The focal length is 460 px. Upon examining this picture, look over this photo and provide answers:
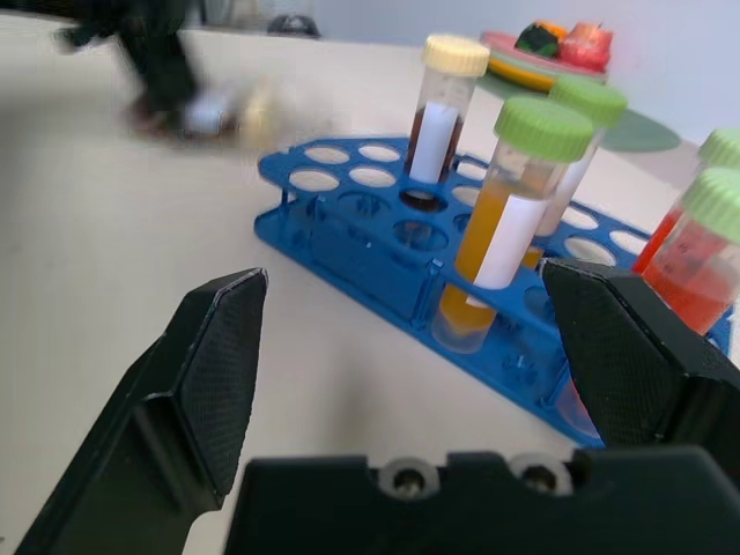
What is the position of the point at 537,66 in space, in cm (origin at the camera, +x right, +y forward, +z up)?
(23.0, 61.5, 28.6)

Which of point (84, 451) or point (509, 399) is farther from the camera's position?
point (509, 399)

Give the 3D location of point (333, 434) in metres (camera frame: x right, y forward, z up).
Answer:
(-0.013, 0.177, -0.060)

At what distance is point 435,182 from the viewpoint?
265 millimetres

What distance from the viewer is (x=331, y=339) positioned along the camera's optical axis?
0.216 metres

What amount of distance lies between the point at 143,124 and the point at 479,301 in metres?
0.280

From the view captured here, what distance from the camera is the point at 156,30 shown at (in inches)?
11.27

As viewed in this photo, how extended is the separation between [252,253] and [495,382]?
14.4 cm

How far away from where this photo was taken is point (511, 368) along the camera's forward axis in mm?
217

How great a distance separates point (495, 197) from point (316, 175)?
0.398 feet

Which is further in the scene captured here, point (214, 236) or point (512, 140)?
point (214, 236)

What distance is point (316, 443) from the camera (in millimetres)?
172

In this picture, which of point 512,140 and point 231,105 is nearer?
point 512,140

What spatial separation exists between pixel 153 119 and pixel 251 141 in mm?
70

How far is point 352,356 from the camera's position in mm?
210

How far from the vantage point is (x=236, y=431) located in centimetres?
8.0

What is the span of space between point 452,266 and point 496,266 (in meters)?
0.021

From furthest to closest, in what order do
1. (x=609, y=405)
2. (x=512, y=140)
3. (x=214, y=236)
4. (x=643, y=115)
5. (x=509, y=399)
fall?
(x=643, y=115) > (x=214, y=236) > (x=509, y=399) > (x=512, y=140) > (x=609, y=405)

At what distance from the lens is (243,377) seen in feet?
0.282

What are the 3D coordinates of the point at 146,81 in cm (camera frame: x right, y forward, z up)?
(-14.9, 30.7, 13.3)

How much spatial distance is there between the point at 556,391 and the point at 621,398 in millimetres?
133

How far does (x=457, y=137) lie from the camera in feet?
0.840

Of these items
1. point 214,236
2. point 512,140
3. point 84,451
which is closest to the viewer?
point 84,451
